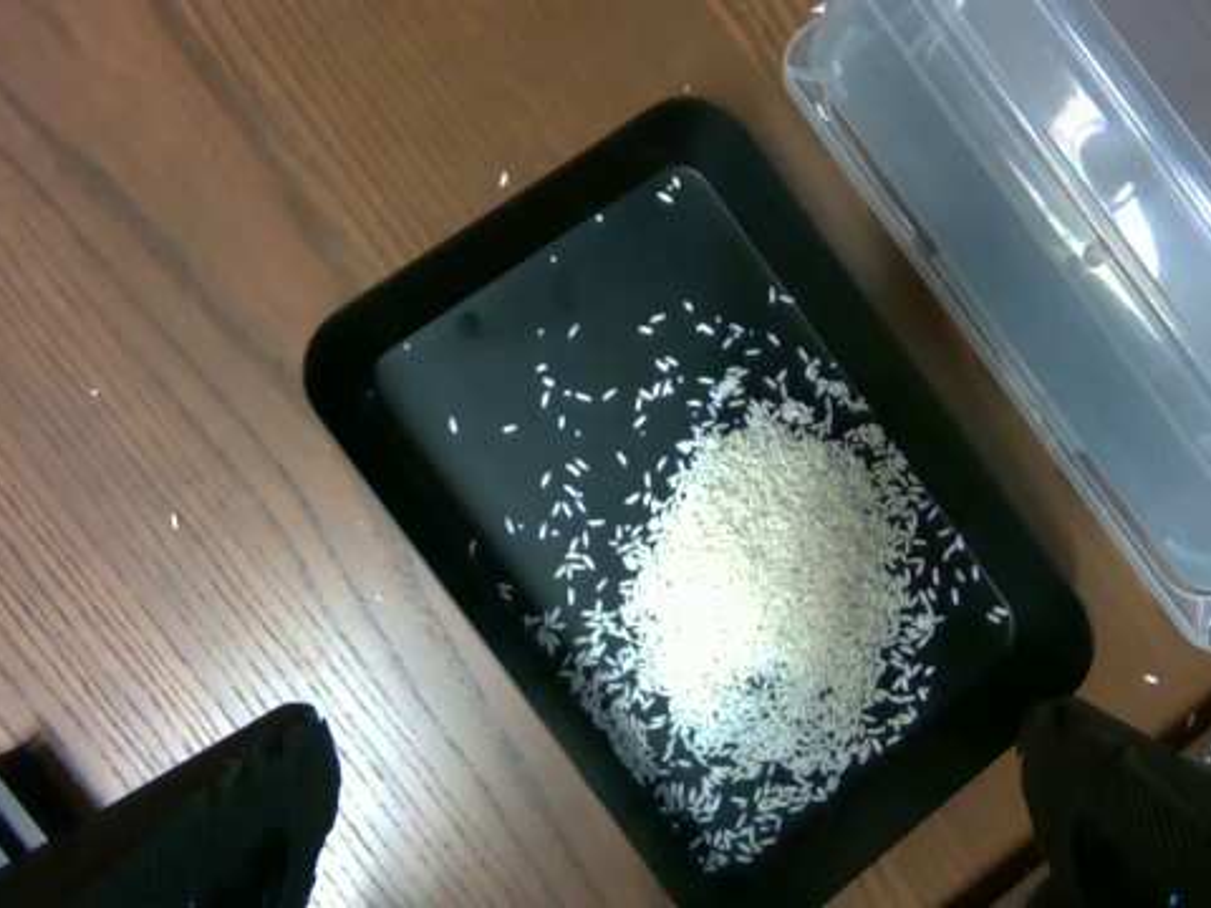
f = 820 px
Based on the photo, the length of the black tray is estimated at 29 cm.
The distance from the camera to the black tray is 33 cm.
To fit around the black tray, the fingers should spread 20 cm.
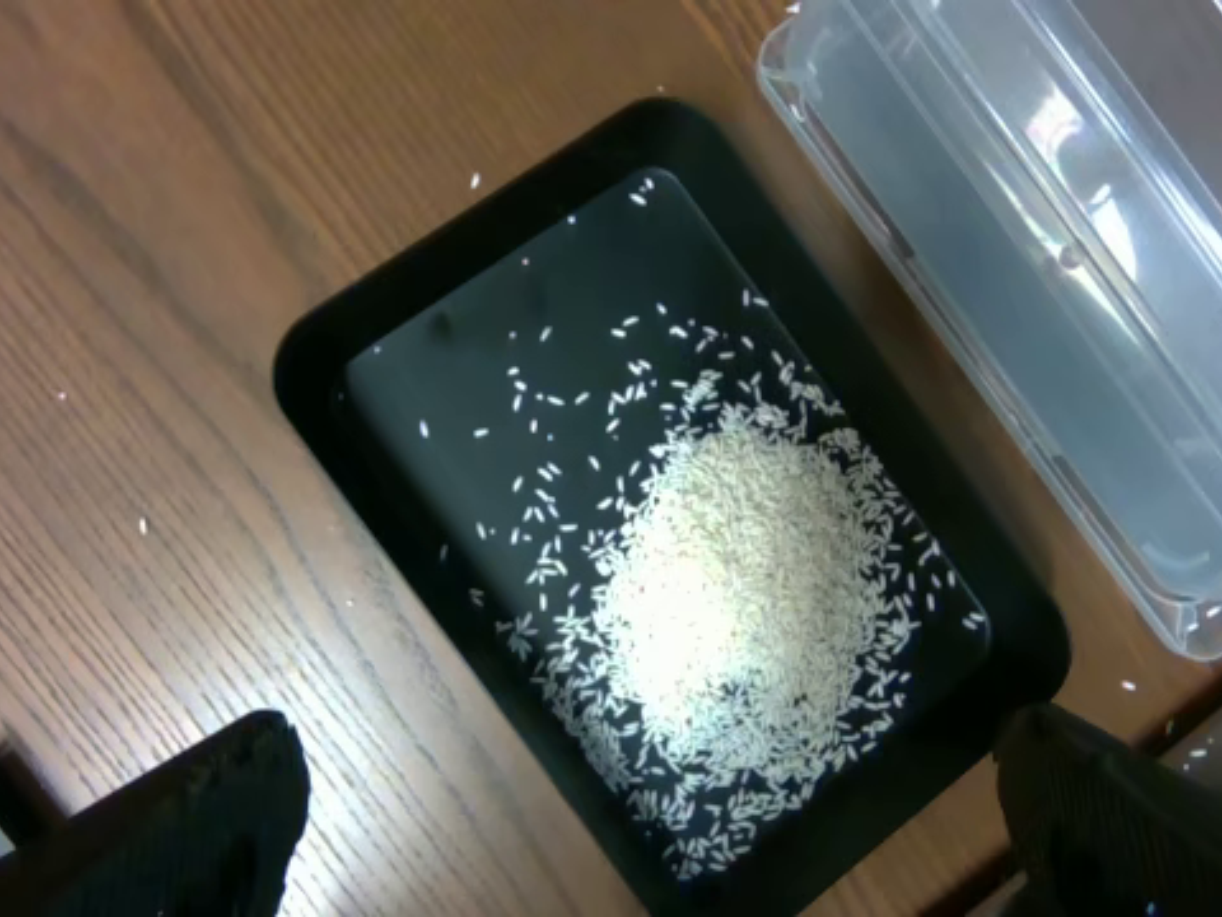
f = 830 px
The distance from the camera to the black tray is 33 cm.
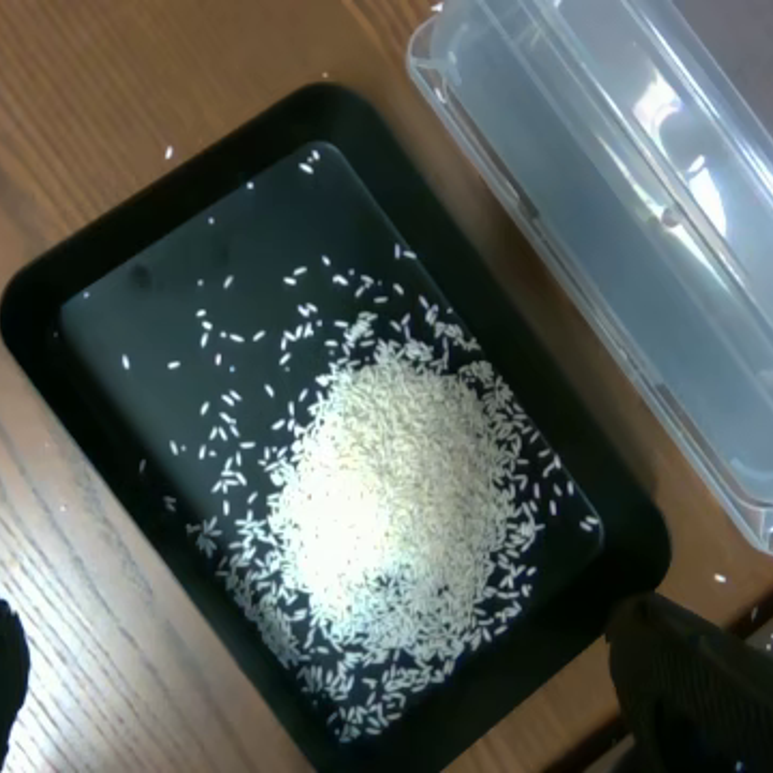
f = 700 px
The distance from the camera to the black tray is 34 cm.
